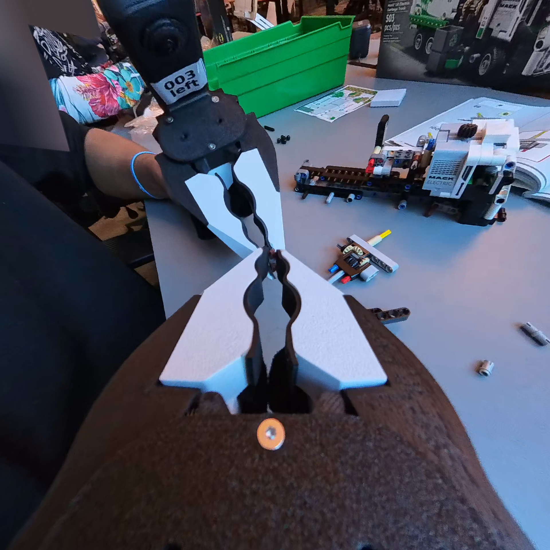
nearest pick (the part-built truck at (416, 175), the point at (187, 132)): the point at (187, 132)
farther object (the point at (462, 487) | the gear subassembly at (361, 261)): the gear subassembly at (361, 261)
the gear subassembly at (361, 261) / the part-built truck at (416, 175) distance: 11.1 cm
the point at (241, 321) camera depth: 8.3 cm
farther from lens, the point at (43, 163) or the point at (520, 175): the point at (43, 163)
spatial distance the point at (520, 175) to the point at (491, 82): 28.1 cm
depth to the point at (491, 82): 37.2 cm
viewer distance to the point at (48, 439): 16.6 cm
